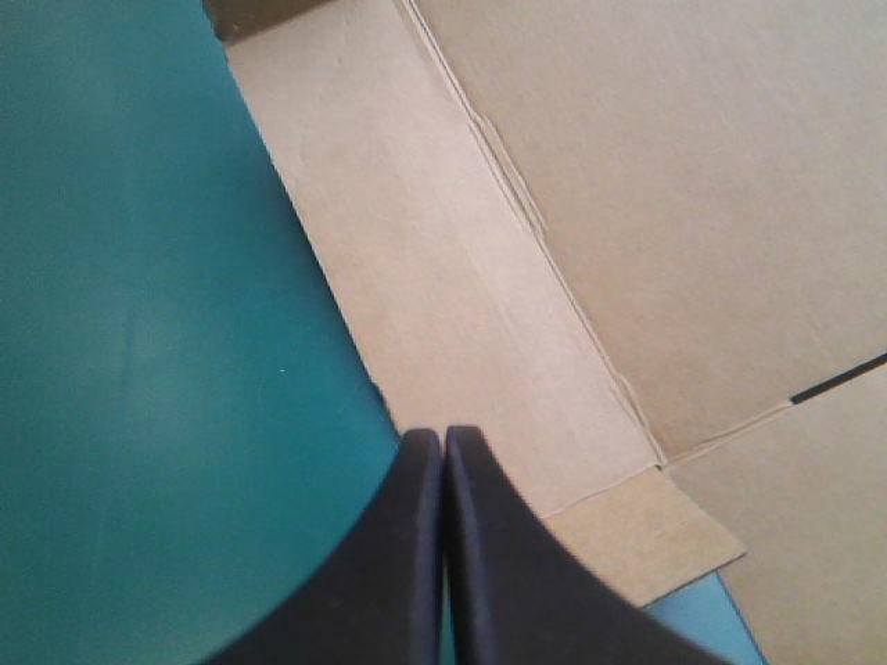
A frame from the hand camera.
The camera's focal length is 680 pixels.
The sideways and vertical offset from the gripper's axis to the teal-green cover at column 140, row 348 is 156 mm to the left and 81 mm down.
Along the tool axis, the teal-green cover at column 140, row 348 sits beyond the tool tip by 230 mm.
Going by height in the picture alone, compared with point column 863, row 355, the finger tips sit lower.
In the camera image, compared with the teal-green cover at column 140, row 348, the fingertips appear lower.
